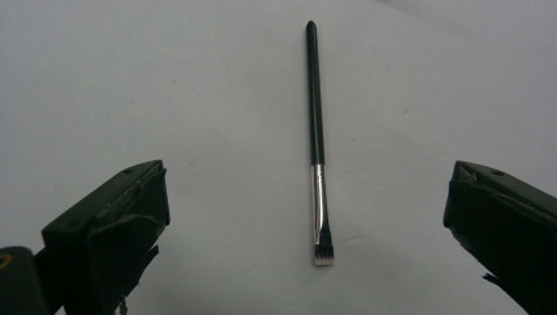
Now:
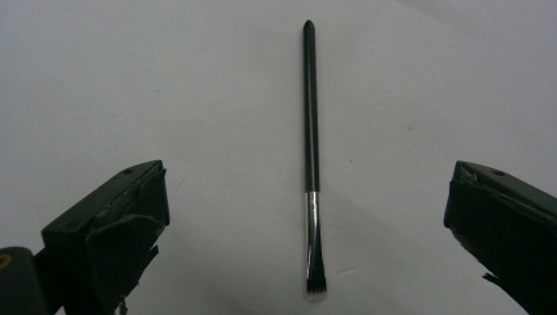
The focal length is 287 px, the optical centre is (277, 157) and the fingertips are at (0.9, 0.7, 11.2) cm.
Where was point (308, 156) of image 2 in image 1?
[313, 134]
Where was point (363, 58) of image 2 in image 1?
[361, 53]
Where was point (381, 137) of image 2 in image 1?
[381, 119]
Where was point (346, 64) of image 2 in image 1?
[346, 58]
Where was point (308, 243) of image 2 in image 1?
[314, 212]
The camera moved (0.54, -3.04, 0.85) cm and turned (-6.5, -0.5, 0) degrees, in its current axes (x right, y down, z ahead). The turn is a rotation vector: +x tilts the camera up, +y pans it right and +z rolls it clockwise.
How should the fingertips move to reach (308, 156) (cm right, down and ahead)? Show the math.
Same point in image 1: (313, 134)
Lens distortion: small
Without the rotation = (313, 134) rotated by (6.5, 0.5, 0) degrees = (316, 101)
Parallax in y = 101 - 156 = -55 px
Pixels from centre = 101 - 157 = -56 px
Depth = (focal length · move down - pixels from centre · move ahead) / parallax = (287 · (-3.04) - (-56) · 0.85) / (-55) = (-872.48 - (-47.6)) / (-55) = -824.88 / (-55) = 15.0 cm
Right of the camera = (x - centre x) · depth / focal length = (308 - 277) · 15.0 / 287 = 1.6 cm
Down from the camera = (y - centre y) · depth / focal length = (156 - 157) · 15.0 / 287 = -0.1 cm
From the fingertips = (right, down, depth) - fingertips = (1.6, -0.1, 15.0) - (0.9, 0.7, 11.2) = (0.7, -0.8, 3.8) cm
Would the fingertips close on that exact spot? no
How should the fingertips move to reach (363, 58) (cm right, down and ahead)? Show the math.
Same point in image 1: (361, 53)
Lens distortion: small
Without the rotation = (361, 53) rotated by (6.5, 0.5, 0) degrees = (368, 14)
Parallax in y = 14 - 58 = -44 px
Pixels from centre = 14 - 157 = -143 px
Depth = (focal length · move down - pixels from centre · move ahead) / parallax = (287 · (-3.04) - (-143) · 0.85) / (-44) = (-872.48 - (-121.55)) / (-44) = -750.93 / (-44) = 17.1 cm
Right of the camera = (x - centre x) · depth / focal length = (363 - 277) · 17.1 / 287 = 5.1 cm
Down from the camera = (y - centre y) · depth / focal length = (58 - 157) · 17.1 / 287 = -5.9 cm
From the fingertips = (right, down, depth) - fingertips = (5.1, -5.9, 17.1) - (0.9, 0.7, 11.2) = (4.2, -6.6, 5.9) cm
Would the fingertips close on that exact spot? no
